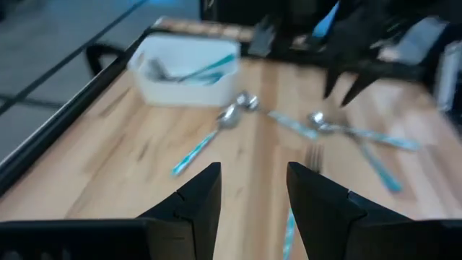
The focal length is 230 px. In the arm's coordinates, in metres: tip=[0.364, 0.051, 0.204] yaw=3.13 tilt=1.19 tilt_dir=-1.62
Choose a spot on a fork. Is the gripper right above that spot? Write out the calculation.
Fork: pixel (313, 156)
Where the gripper would land: below the picture
Offset right in the picture ≈ 0.142 m
Offset up in the picture ≈ 0.196 m
Picture right, in the arm's axes = (cos(yaw), sin(yaw)) = (cos(3.13), sin(3.13)) = (-1.000, 0.012)
Picture up, in the arm's axes = (-sin(yaw), cos(yaw)) = (-0.012, -1.000)
Move = offset right · picture right + offset up · picture up = 0.142 · (-1.000, 0.012) + 0.196 · (-0.012, -1.000) = (-0.144, -0.194) m
Target = tip + move = (0.364, 0.051) + (-0.144, -0.194) = (0.220, -0.143) m
Length of the move = √((-0.144)² + (-0.194)²) = 0.242 m
Lined up (within 0.02 m)? 0.242 ≥ 0.02, so no
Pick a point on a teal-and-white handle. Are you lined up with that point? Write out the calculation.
Teal-and-white handle: pixel (183, 165)
Where the gripper would land: below the picture
Offset right in the picture ≈ -0.070 m
Offset up in the picture ≈ 0.161 m
Picture right, in the arm's axes = (cos(yaw), sin(yaw)) = (cos(3.13), sin(3.13)) = (-1.000, 0.012)
Picture up, in the arm's axes = (-sin(yaw), cos(yaw)) = (-0.012, -1.000)
Move = offset right · picture right + offset up · picture up = -0.070 · (-1.000, 0.012) + 0.161 · (-0.012, -1.000) = (0.068, -0.162) m
Target = tip + move = (0.364, 0.051) + (0.068, -0.162) = (0.432, -0.111) m
Length of the move = √(0.068² + (-0.162)²) = 0.176 m
Lined up (within 0.02 m)? 0.176 ≥ 0.02, so no
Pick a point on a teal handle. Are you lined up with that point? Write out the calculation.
Teal handle: pixel (228, 58)
Where the gripper would land: below the picture
Offset right in the picture ≈ -0.010 m
Offset up in the picture ≈ 0.401 m
Picture right, in the arm's axes = (cos(yaw), sin(yaw)) = (cos(3.13), sin(3.13)) = (-1.000, 0.012)
Picture up, in the arm's axes = (-sin(yaw), cos(yaw)) = (-0.012, -1.000)
Move = offset right · picture right + offset up · picture up = -0.010 · (-1.000, 0.012) + 0.401 · (-0.012, -1.000) = (0.005, -0.401) m
Target = tip + move = (0.364, 0.051) + (0.005, -0.401) = (0.369, -0.350) m
Length of the move = √(0.005² + (-0.401)²) = 0.401 m
Lined up (within 0.02 m)? 0.401 ≥ 0.02, so no
